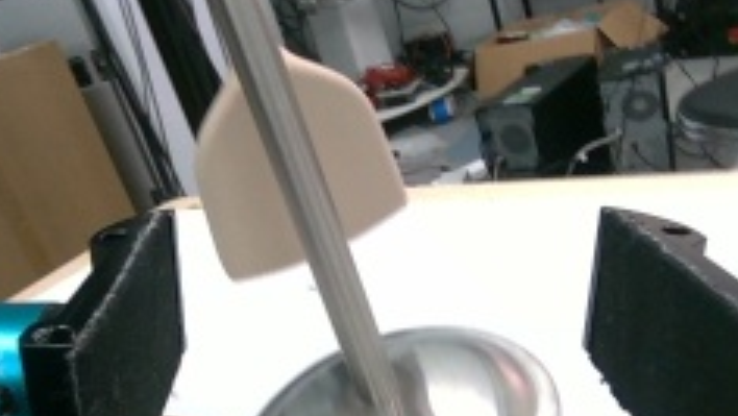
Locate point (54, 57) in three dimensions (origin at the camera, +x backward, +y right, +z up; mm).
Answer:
(-2055, -979, 468)

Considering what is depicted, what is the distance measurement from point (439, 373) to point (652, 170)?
162.9 centimetres

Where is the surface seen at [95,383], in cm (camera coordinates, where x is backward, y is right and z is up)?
(-6.8, -2.8, -1.8)

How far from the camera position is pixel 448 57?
11.232ft

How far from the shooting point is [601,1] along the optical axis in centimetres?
310.3

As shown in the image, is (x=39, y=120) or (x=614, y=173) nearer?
(x=614, y=173)

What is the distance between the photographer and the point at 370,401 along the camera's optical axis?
11.74 inches

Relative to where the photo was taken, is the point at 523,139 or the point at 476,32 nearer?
the point at 523,139

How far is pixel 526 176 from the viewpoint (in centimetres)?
177.8

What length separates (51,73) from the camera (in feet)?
6.71

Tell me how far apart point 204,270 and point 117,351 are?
0.49 m

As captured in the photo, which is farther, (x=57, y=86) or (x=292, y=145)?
(x=57, y=86)

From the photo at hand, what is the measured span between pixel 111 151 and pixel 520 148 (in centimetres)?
136.7

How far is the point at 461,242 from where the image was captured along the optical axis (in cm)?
45.7

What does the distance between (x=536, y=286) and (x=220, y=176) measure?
7.36 inches

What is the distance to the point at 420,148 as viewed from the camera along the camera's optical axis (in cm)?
278.2

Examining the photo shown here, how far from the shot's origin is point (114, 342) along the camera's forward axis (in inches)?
2.88

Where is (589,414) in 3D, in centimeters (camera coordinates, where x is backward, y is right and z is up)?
(-27.8, 8.8, -8.4)

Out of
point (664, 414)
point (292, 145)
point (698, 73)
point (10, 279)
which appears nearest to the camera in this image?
point (664, 414)

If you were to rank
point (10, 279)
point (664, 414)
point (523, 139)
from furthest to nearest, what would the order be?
point (10, 279) > point (523, 139) > point (664, 414)

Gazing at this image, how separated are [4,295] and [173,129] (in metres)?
0.76

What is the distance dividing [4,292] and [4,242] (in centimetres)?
15.0

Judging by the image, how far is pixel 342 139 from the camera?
311 mm
